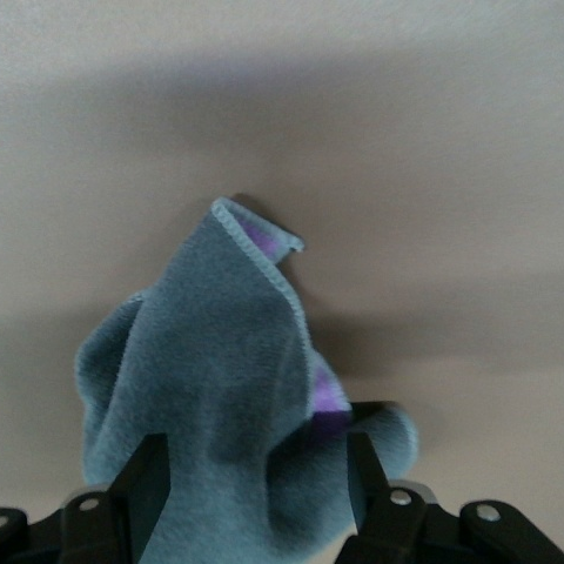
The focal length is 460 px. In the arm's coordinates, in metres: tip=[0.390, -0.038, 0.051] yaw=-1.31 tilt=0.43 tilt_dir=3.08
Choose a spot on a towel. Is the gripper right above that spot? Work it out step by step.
Towel: pixel (206, 358)
Where the gripper would land: (262, 431)
Error right in the image ≈ -0.024 m
Error up in the image ≈ 0.020 m
Image right, in the arm's axes = (cos(yaw), sin(yaw)) = (cos(-1.31), sin(-1.31)) = (0.258, -0.966)
Image up, in the arm's axes = (-sin(yaw), cos(yaw)) = (0.966, 0.258)
Move = error right · image right + error up · image up = -0.024 · (0.258, -0.966) + 0.020 · (0.966, 0.258) = (0.013, 0.028) m
New position = tip + move = (0.390, -0.038) + (0.013, 0.028) = (0.403, -0.010) m
Distance to move = √(0.013² + 0.028²) = 0.031 m
Lined up (within 0.02 m)? 0.031 ≥ 0.02, so no
